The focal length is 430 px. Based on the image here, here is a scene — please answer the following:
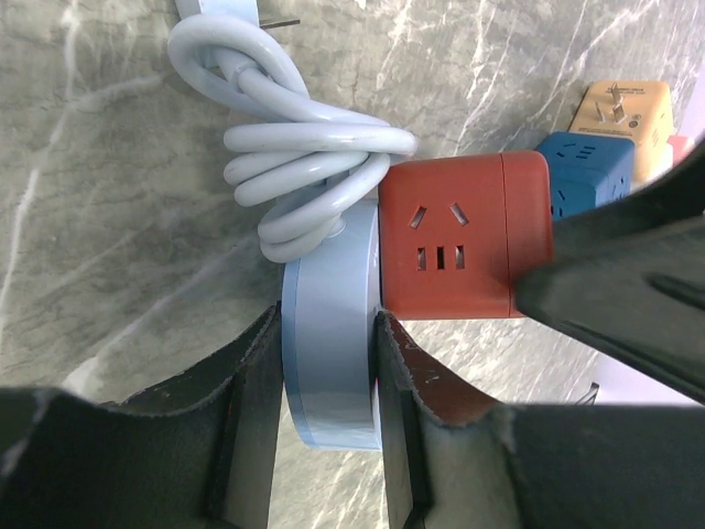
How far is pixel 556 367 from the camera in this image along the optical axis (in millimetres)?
538

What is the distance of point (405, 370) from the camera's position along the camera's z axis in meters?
0.092

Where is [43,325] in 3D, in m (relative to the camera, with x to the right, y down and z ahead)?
(-0.100, 0.019, 0.139)

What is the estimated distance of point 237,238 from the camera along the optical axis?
177mm

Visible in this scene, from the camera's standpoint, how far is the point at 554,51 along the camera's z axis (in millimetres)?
298

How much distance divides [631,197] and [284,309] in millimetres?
168

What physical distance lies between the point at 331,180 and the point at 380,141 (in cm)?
1.9

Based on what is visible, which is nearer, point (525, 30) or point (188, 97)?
point (188, 97)

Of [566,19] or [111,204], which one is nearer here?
[111,204]

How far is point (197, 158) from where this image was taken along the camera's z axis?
156mm

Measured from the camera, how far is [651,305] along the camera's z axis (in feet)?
0.375

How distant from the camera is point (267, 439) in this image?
0.357 feet

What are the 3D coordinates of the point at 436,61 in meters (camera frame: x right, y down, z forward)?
(0.045, -0.107, 0.222)

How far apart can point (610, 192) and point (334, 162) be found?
0.793ft

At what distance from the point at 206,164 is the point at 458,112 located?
0.507 feet

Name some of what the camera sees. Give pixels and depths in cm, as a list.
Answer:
- blue socket (584,171): 27.7 cm

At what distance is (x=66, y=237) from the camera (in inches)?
5.35
